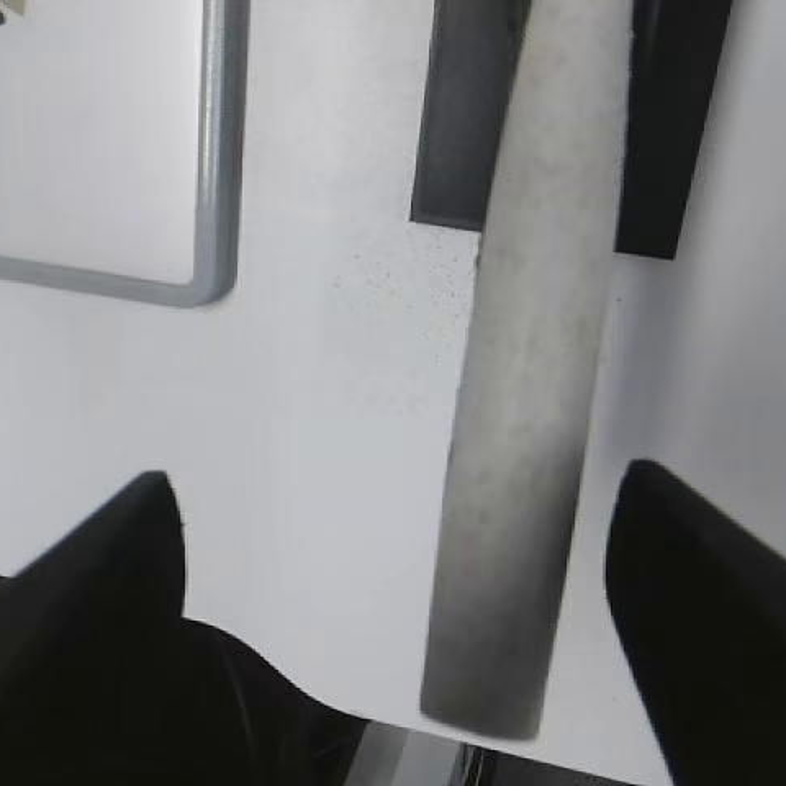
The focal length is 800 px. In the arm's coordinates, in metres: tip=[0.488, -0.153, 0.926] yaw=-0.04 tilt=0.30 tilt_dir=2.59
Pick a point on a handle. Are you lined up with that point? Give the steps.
Handle: pixel (526, 411)
Spot straight below the gripper: (505, 325)
Gap right in the image ~ 0.019 m
Gap up in the image ~ 0.023 m (measured parallel to the ground, though from here the point appears below the landing spot)
Image right, in the arm's axes = (cos(yaw), sin(yaw)) = (cos(-0.04), sin(-0.04)) = (0.999, -0.040)
Image up, in the arm's axes = (-sin(yaw), cos(yaw)) = (0.040, 0.999)
Move = gap right * image right + gap up * image up = 0.019 * (0.999, -0.040) + 0.023 * (0.040, 0.999) = (0.020, 0.022) m
Goal = tip + move = (0.488, -0.153) + (0.020, 0.022) = (0.508, -0.131) m
Length of the move = sqrt(0.020**2 + 0.022**2) = 0.030 m
Lined up (within 0.02 m)? 0.030 >= 0.02, so no
